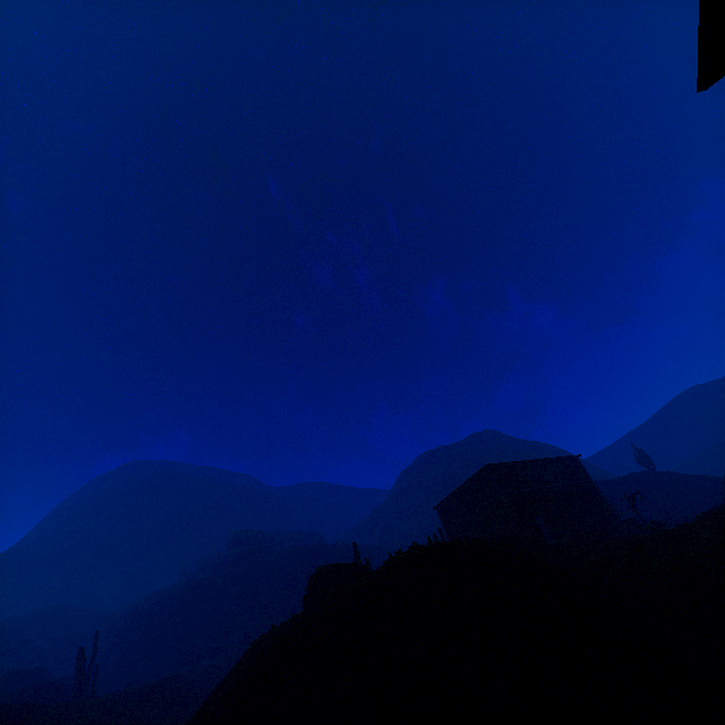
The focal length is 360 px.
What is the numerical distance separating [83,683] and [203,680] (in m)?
9.75

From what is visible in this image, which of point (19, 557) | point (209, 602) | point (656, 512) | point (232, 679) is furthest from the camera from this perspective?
point (19, 557)

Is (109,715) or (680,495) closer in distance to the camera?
(109,715)

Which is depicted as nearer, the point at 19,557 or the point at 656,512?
the point at 656,512

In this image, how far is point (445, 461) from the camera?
74.4 metres

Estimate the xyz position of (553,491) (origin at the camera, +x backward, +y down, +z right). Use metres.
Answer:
(-27.55, 9.77, 14.51)

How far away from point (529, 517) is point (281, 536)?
51718mm

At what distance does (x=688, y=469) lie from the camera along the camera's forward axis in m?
69.2

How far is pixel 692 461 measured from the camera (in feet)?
229

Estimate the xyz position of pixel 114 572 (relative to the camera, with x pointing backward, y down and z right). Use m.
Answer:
(-70.19, 40.69, -47.92)

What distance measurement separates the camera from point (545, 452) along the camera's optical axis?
67.4 meters

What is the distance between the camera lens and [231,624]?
41312 mm

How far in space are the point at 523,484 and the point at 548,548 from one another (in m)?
9.03

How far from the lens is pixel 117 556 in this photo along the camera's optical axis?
244 feet

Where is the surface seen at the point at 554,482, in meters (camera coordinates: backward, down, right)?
(-28.22, 9.30, 14.95)

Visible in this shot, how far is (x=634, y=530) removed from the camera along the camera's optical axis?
2777 cm

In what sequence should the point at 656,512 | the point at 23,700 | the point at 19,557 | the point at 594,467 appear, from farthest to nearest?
the point at 19,557
the point at 594,467
the point at 656,512
the point at 23,700

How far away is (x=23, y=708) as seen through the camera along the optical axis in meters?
23.3

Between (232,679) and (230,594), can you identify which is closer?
(232,679)

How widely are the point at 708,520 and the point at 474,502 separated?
13.4m

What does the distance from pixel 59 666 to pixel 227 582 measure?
76.8 feet

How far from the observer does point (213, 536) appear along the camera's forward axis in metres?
79.4

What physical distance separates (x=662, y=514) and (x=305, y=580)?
41054mm
